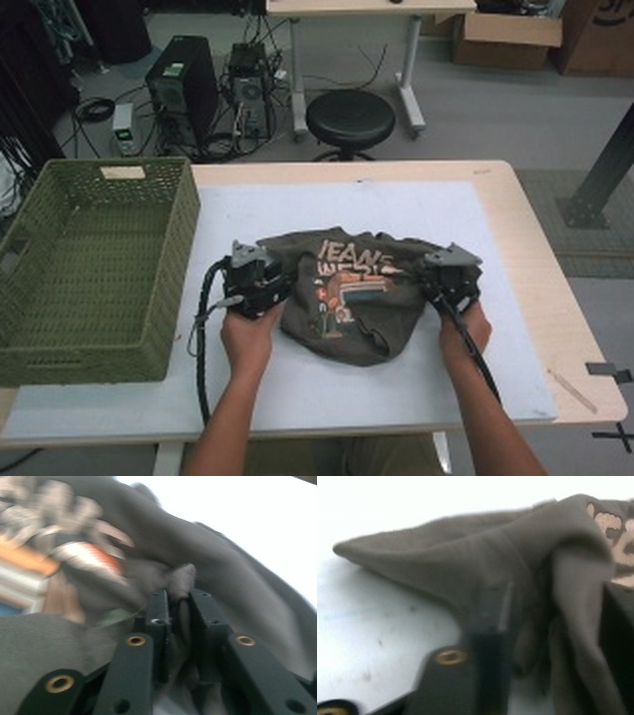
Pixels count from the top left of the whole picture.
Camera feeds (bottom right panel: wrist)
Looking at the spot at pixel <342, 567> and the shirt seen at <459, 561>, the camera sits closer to the shirt seen at <459, 561>.
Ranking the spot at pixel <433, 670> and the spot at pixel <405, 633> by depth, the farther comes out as the spot at pixel <405, 633>.
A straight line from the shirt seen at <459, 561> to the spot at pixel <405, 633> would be 4.6 centimetres long.
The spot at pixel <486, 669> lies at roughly 7.6 centimetres from the camera.
